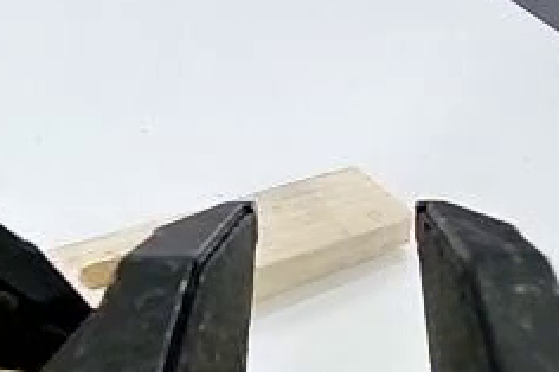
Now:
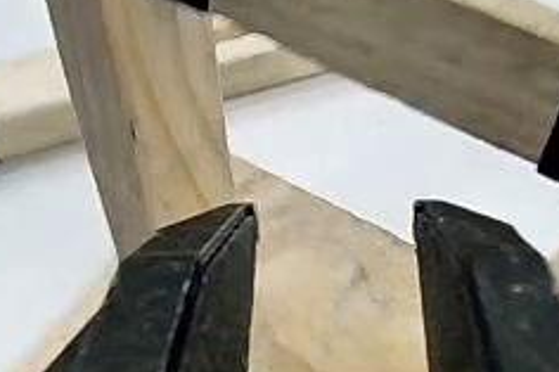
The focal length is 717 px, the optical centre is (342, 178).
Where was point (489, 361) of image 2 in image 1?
on the gripper
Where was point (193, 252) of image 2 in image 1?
on the gripper
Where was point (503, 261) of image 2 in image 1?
on the gripper
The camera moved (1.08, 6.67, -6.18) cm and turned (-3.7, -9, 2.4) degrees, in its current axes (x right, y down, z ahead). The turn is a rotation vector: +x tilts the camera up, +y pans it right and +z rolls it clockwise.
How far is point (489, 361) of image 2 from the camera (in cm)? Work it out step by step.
Same point in image 1: it moves with the camera, so can't triangulate
Depth ≈ 6.2 cm
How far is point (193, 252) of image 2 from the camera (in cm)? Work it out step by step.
Same point in image 1: it moves with the camera, so can't triangulate
Depth ≈ 7.9 cm
